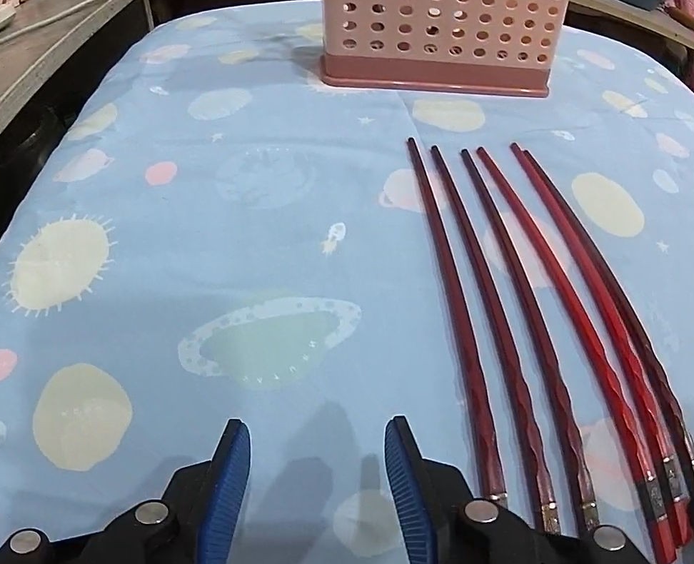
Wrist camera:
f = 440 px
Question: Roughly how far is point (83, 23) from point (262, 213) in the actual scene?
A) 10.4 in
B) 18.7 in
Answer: A)

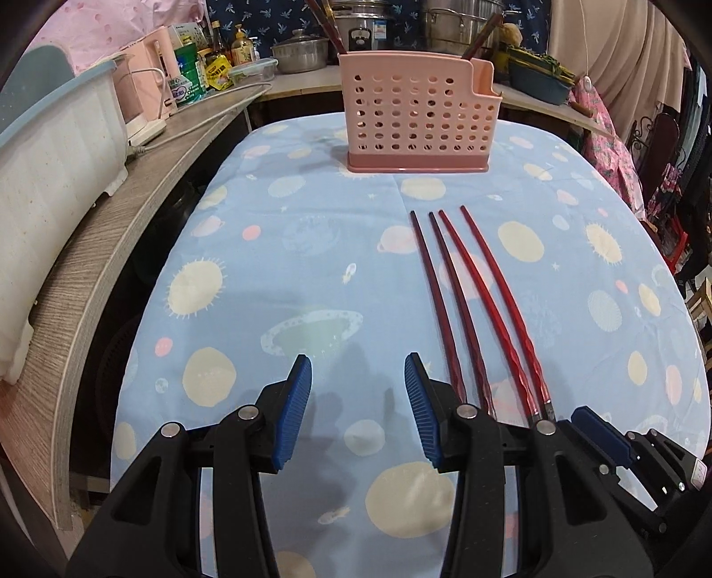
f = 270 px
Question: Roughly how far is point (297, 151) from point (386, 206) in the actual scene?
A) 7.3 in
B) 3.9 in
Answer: A)

